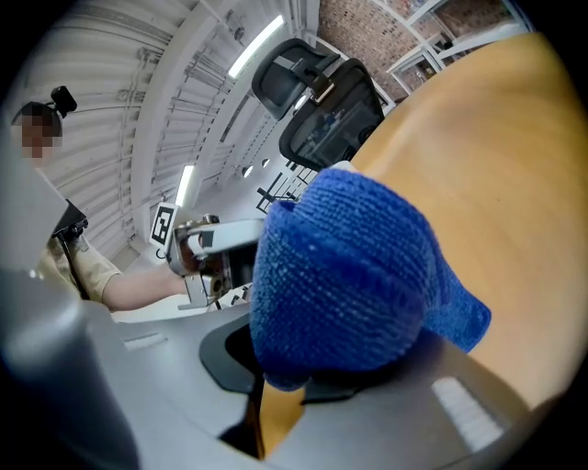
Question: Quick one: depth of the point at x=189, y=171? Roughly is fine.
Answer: 2.07 metres

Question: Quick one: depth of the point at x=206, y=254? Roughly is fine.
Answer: 0.15 metres

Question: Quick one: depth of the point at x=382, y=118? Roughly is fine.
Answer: 0.48 metres

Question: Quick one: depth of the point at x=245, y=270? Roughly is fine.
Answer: 0.19 metres

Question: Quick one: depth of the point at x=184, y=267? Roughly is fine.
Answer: 0.13 metres

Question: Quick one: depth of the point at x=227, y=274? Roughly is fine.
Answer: 0.19 metres

